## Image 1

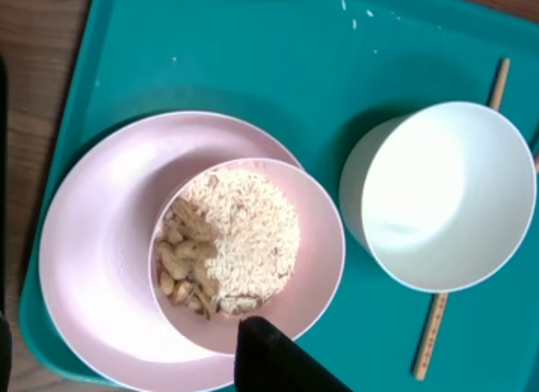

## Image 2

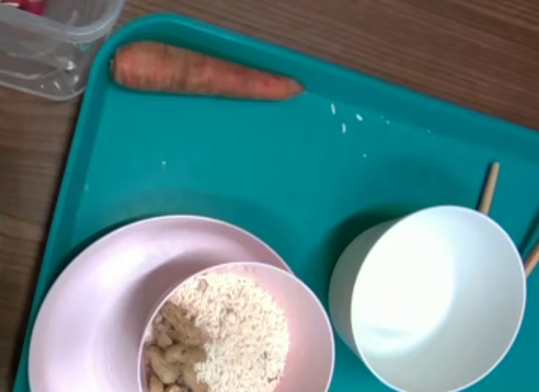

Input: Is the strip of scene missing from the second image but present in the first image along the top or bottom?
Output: bottom
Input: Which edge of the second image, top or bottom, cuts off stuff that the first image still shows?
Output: bottom
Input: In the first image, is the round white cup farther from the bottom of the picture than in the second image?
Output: yes
